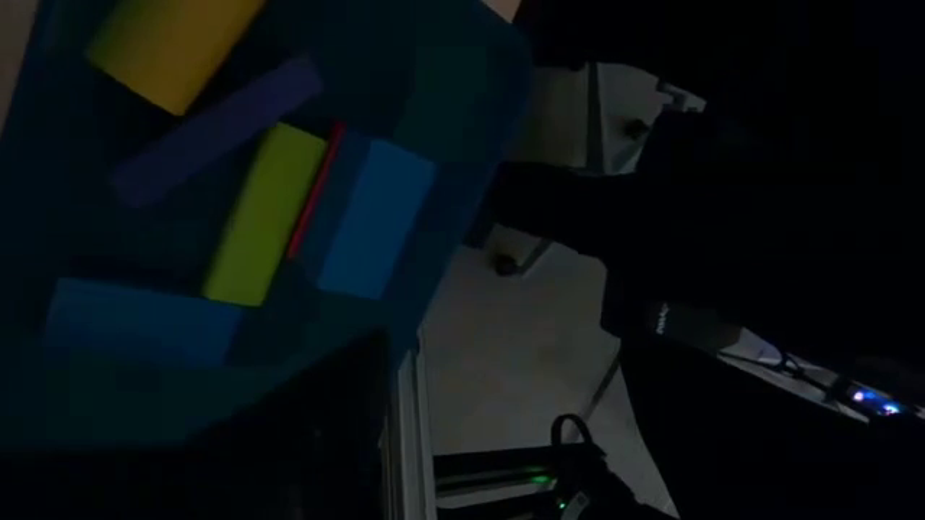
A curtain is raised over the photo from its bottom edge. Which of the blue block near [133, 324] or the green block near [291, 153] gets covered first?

The blue block.

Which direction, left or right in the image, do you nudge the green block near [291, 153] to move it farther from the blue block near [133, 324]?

Right.

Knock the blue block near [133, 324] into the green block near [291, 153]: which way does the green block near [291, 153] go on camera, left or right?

Right.

